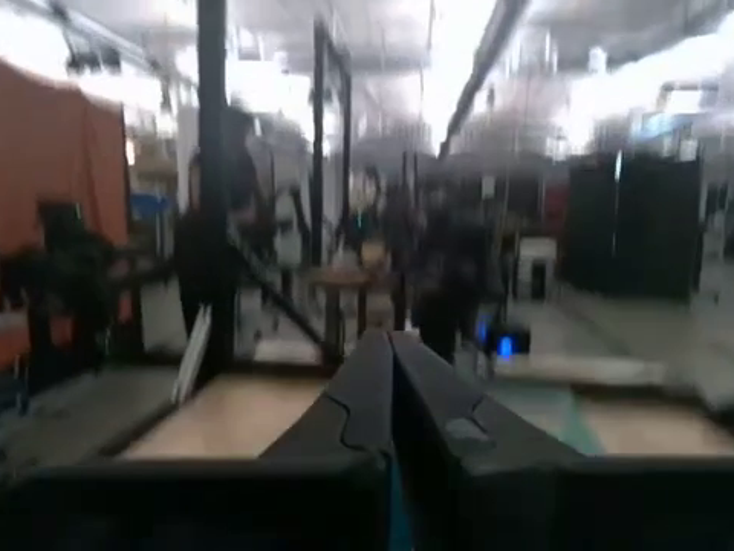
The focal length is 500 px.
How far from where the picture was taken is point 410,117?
453.7cm

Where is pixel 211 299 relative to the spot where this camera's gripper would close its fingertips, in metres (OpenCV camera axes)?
(-0.261, 0.021, 0.688)

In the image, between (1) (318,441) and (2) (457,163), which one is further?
(2) (457,163)

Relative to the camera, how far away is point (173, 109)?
4.035 meters

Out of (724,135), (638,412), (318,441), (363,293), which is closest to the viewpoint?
(318,441)

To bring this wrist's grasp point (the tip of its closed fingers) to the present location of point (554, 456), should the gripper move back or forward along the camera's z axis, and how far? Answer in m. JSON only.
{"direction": "back", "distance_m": 0.055}

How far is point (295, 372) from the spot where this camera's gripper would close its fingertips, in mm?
722

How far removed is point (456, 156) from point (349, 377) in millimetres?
5108

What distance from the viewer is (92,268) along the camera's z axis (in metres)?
0.794

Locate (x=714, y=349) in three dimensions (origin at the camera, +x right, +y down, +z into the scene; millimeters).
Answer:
(2781, 593, 4012)

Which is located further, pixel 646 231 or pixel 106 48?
pixel 646 231

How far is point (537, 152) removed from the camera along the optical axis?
4.900 metres

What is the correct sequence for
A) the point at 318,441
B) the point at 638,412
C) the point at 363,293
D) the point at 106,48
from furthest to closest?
the point at 106,48 → the point at 363,293 → the point at 638,412 → the point at 318,441

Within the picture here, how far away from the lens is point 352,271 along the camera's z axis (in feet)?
7.099

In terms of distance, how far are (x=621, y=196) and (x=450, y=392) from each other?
5590 millimetres

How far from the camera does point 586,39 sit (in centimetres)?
462.0

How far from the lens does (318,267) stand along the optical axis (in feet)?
7.225

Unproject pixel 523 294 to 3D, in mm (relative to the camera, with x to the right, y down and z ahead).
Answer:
(195, 24, 623)

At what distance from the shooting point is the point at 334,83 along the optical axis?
4170mm

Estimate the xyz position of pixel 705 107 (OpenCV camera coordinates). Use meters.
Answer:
(3.178, -1.573, 4.686)

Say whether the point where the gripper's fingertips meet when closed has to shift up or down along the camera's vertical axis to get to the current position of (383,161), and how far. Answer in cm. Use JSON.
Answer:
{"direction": "up", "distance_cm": 103.7}

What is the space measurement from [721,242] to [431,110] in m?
3.127

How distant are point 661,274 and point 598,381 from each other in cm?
504.2

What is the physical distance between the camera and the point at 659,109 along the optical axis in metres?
4.739

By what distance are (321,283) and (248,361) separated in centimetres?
126.5

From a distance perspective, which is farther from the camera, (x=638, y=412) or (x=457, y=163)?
(x=457, y=163)

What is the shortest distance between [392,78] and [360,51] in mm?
376
